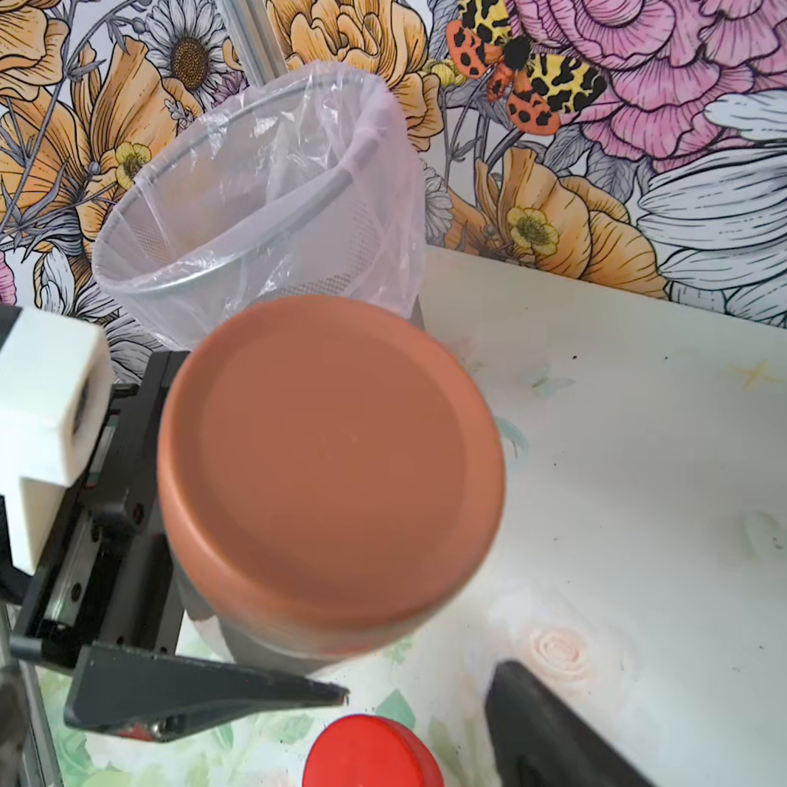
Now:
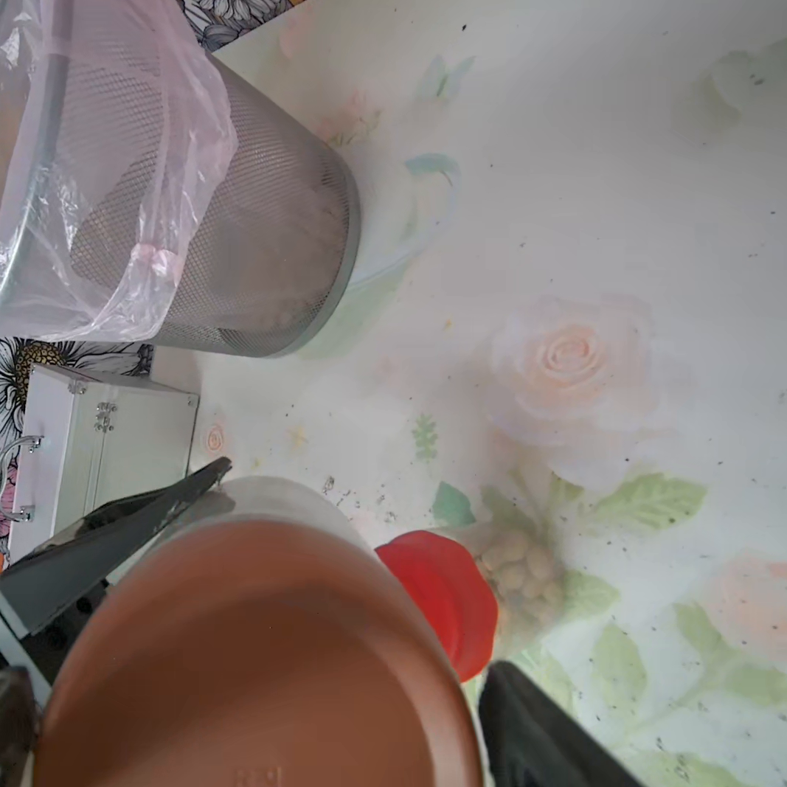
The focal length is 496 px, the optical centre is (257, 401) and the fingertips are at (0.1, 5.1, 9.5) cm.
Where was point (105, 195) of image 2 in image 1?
[308, 281]
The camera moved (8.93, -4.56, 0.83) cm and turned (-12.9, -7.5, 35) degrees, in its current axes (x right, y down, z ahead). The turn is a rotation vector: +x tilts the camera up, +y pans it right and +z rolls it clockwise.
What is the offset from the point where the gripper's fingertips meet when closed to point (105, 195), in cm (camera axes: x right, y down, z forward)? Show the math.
Same point in image 1: (308, 281)
Lens distortion: small
Corrected for the turn = (308, 281) rotated by (12.9, 7.5, -35) degrees = (256, 129)
Parallax in x = 256 - 105 = 151 px
Pixels from centre = 256 - 257 = -1 px
Depth = (focal length * move right - pixels from centre * move ahead) / parallax = (496 * 8.93 - (-1) * 0.83) / 151 = (4429.28 - (-0.83)) / 151 = 4430.11 / 151 = 29.3 cm
Right of the camera: about -9.0 cm
Down from the camera: about -11.4 cm
From the fingertips = (right, down, depth) - fingertips = (-9.0, -11.4, 29.3) - (0.1, 5.1, 9.5) = (-9.1, -16.5, 19.8) cm
Would closing now pinch that exact spot? no
